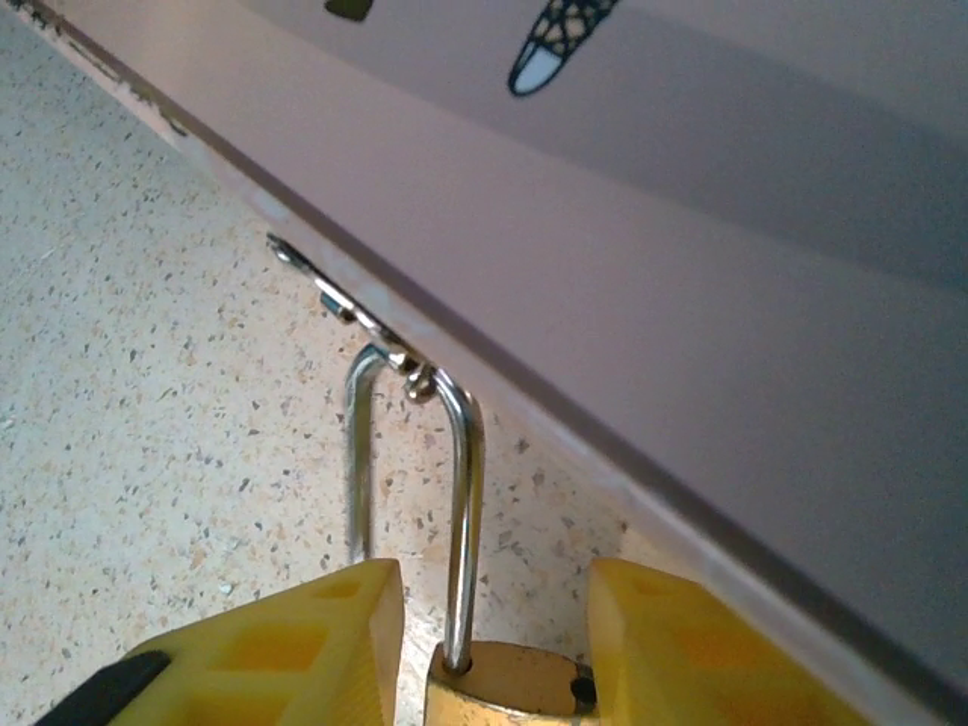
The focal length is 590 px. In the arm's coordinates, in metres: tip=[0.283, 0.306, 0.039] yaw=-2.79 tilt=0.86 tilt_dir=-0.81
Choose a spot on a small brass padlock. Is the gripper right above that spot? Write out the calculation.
Small brass padlock: pixel (507, 693)
Where the gripper would land: (556, 582)
Error right in the picture ≈ -0.001 m
Error up in the picture ≈ -0.015 m
Picture right, in the arm's axes = (cos(yaw), sin(yaw)) = (cos(-2.79), sin(-2.79)) = (-0.939, -0.344)
Picture up, in the arm's axes = (-sin(yaw), cos(yaw)) = (0.344, -0.939)
Move = error right × picture right + error up × picture up = -0.001 × (-0.939, -0.344) + (-0.015) × (0.344, -0.939) = (-0.004, 0.014) m
New position = tip + move = (0.283, 0.306) + (-0.004, 0.014) = (0.279, 0.320) m
Length of the move = √((-0.004)² + 0.014²) = 0.015 m
Lined up (within 0.02 m)? 0.015 < 0.02, so yes
